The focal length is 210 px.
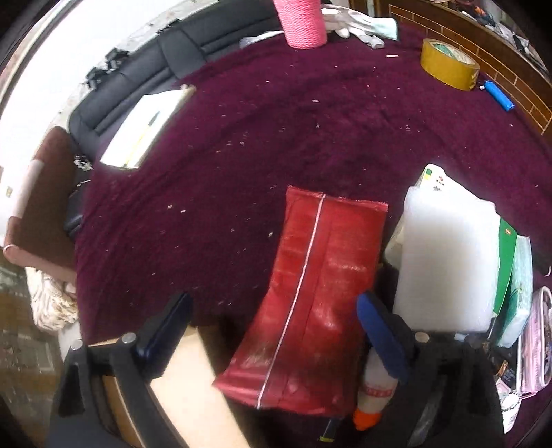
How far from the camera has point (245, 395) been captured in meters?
0.096

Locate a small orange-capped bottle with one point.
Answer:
(373,389)

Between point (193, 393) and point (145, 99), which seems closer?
point (193, 393)

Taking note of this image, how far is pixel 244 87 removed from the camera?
27.4cm

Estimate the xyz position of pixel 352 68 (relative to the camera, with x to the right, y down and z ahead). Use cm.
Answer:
(11.8, -24.8, 23.5)

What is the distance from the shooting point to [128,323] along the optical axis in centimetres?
18.9

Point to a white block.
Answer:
(449, 258)

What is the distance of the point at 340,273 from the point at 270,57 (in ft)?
1.293

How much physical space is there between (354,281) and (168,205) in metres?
0.214

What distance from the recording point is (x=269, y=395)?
9.4 cm

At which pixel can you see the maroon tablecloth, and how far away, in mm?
(242, 155), 221 mm

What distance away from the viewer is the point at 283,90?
248 mm

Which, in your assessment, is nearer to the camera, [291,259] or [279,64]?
[291,259]

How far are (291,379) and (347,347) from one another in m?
0.036

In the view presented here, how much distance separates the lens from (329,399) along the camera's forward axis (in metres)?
0.088

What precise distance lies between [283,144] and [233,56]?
0.326m

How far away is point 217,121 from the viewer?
256 millimetres

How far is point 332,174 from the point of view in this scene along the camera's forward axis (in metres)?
0.185

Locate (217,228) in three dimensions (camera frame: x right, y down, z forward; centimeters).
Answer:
(-5.5, -0.3, 19.7)

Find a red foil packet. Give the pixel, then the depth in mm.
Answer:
(317,293), 118 mm

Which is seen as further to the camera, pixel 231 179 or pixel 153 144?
pixel 153 144
